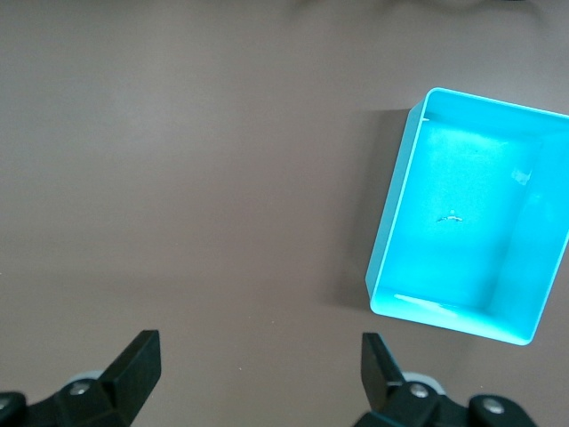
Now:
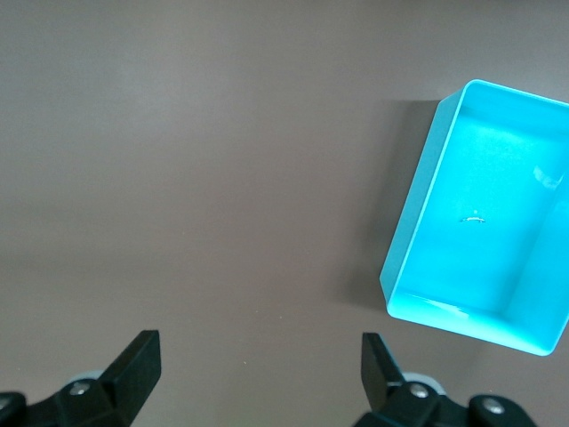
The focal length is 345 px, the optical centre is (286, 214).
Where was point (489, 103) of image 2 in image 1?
[454, 109]
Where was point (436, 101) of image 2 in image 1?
[407, 110]
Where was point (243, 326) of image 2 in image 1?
[237, 332]
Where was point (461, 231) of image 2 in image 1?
[440, 231]
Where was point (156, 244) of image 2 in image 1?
[152, 255]
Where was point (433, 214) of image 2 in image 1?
[412, 216]
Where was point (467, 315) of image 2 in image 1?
[450, 311]
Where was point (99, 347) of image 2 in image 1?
[99, 358]
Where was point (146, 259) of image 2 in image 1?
[142, 270]
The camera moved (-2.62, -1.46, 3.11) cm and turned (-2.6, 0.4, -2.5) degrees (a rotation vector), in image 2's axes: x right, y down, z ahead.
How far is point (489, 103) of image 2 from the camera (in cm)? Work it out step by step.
Match in image 1: (454, 109)
Lens distortion: small
With the camera's turn undone = (454, 109) rotated by (2.6, -0.4, 2.5) degrees = (458, 100)
Parallax in x = 458 - 489 = -31 px
Pixels from centre = 458 - 286 = 172 px
Depth = (focal length · move right - pixels from centre · move ahead) / parallax = (345 · (-2.62) - 172 · 3.11) / (-31) = (-903.9 - 534.92) / (-31) = -1438.82 / (-31) = 46.4 cm
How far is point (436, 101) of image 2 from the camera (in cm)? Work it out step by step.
Match in image 1: (407, 110)
Lens distortion: small
With the camera's turn undone = (407, 110) rotated by (2.6, -0.4, 2.5) degrees = (411, 98)
Parallax in x = 411 - 436 = -25 px
Pixels from centre = 411 - 286 = 125 px
Depth = (focal length · move right - pixels from centre · move ahead) / parallax = (345 · (-2.62) - 125 · 3.11) / (-25) = (-903.9 - 388.75) / (-25) = -1292.65 / (-25) = 51.7 cm
